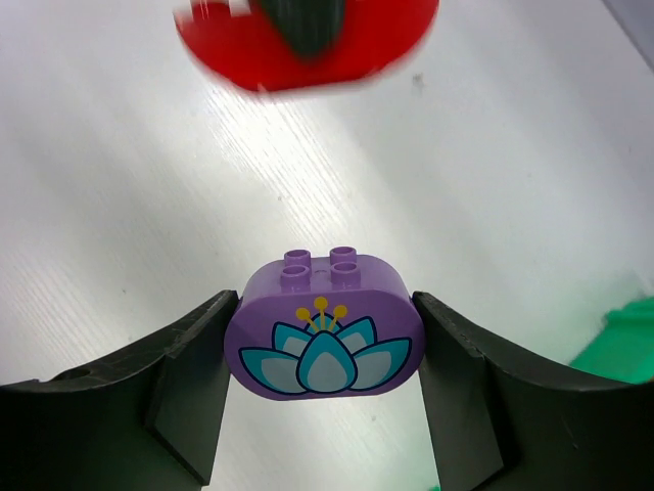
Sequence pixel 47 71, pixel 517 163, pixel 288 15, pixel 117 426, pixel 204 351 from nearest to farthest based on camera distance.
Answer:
pixel 117 426, pixel 288 15, pixel 204 351, pixel 47 71, pixel 517 163

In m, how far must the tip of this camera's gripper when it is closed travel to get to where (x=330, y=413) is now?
0.201

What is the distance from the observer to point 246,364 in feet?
0.418

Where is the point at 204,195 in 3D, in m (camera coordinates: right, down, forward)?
(-0.095, -0.038, 0.323)

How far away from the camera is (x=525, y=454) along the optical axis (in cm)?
6.3

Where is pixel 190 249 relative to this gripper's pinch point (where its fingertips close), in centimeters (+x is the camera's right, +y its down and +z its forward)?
(-10.4, -1.7, 16.5)

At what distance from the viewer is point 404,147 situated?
0.365 meters

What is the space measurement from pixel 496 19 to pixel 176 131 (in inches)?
13.33

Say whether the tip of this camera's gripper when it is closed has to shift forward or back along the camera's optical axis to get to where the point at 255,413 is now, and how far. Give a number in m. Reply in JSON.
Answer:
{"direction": "forward", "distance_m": 0.155}

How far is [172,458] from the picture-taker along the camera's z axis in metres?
0.087

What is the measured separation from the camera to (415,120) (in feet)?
1.220

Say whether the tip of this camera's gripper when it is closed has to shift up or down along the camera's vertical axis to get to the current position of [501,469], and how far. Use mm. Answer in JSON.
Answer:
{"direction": "down", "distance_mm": 19}

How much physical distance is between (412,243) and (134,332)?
234 mm

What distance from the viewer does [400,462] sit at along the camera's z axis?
12.59 inches

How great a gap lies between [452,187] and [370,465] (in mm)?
246

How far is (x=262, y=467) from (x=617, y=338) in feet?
1.046

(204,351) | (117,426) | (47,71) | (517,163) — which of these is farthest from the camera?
(517,163)

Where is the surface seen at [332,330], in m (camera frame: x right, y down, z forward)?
(0.003, 0.026, 0.122)

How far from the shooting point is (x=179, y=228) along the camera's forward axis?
31.5 cm

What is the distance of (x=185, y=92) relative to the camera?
0.333 m

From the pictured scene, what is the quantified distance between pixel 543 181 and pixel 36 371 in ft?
1.495

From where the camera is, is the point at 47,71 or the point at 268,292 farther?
the point at 47,71

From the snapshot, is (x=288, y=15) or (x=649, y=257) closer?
(x=288, y=15)

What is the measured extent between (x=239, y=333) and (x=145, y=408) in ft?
0.166

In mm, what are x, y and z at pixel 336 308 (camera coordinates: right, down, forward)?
(4, 19, 120)

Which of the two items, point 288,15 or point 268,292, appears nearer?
point 288,15

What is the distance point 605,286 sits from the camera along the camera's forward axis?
38.4 centimetres
